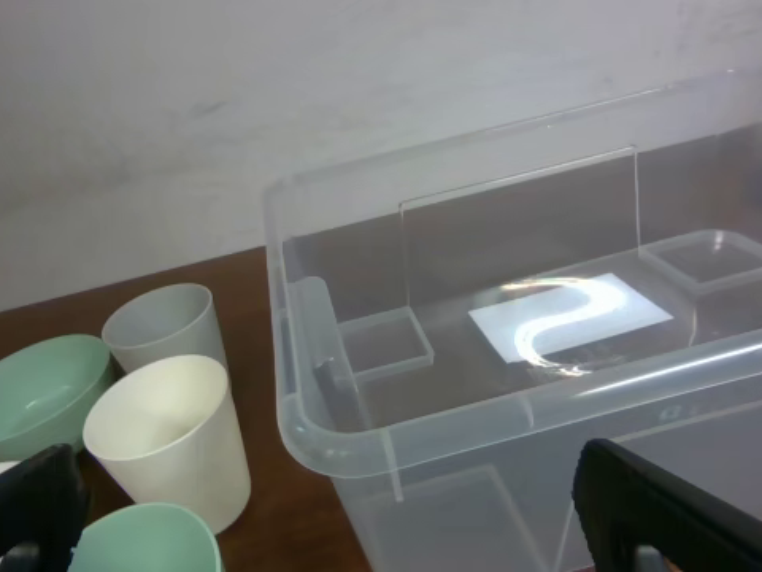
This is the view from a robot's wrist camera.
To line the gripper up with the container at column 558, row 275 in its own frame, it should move 18.9 centimetres to the right and 11.2 centimetres down.
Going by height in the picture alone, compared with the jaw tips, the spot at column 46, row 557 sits lower.
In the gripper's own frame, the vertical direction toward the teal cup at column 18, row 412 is down.
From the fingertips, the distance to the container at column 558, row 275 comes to 39.5 centimetres.
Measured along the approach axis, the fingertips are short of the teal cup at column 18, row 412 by 25.6 centimetres.
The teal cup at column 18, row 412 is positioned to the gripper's left.
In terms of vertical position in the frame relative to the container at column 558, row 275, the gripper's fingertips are further down.
